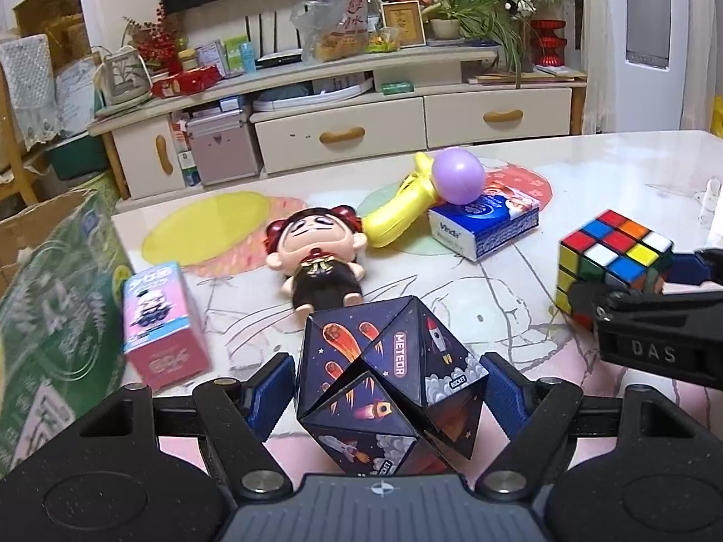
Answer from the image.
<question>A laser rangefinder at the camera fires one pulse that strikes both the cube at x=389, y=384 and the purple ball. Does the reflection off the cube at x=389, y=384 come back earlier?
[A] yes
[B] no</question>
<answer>[A]</answer>
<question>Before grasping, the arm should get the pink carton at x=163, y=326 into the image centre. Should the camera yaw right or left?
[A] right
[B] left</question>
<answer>[B]</answer>
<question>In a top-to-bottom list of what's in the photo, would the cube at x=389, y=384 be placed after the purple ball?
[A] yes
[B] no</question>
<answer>[A]</answer>
